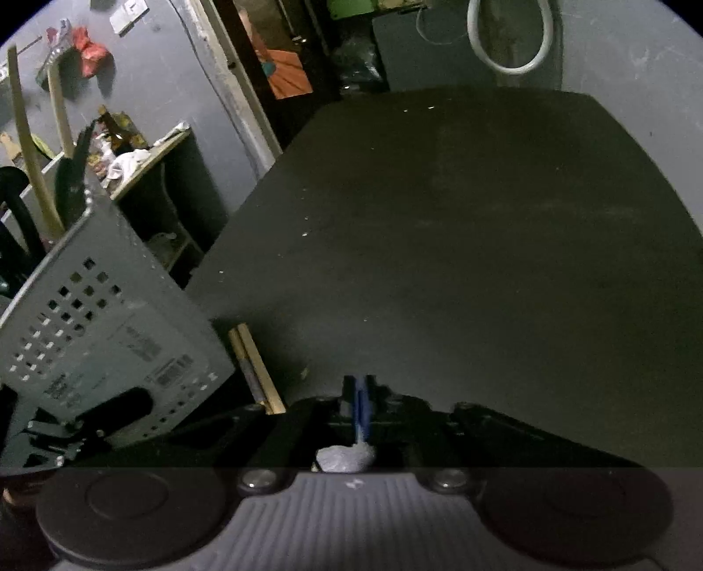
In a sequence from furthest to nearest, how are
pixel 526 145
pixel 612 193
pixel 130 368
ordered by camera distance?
1. pixel 526 145
2. pixel 612 193
3. pixel 130 368

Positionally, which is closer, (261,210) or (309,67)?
(261,210)

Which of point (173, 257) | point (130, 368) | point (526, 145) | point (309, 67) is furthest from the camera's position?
point (309, 67)

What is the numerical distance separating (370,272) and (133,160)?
97.4 centimetres

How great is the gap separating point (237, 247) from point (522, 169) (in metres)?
0.303

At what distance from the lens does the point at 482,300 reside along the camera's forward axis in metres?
0.205

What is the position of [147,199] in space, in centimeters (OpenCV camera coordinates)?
(-79.4, -40.7, 100.8)

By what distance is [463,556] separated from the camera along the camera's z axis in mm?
34

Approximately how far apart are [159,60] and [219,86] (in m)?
0.264

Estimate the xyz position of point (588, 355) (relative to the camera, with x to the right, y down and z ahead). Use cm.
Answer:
(14.0, 2.9, 15.9)

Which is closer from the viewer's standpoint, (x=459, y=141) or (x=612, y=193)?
(x=612, y=193)

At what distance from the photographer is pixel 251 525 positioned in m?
0.041

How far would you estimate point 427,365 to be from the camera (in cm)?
18.8

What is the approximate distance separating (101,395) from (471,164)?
0.376m

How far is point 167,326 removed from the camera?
0.545 ft

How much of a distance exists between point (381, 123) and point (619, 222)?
350 mm

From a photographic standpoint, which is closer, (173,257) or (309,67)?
(173,257)

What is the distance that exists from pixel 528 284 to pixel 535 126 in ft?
0.905

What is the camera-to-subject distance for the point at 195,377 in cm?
19.6

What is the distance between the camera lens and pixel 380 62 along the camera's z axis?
141.4 cm

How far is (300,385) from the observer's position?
0.663 feet

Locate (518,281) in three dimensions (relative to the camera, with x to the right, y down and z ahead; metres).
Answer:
(0.111, -0.018, 0.205)

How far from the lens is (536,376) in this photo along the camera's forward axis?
0.164 meters
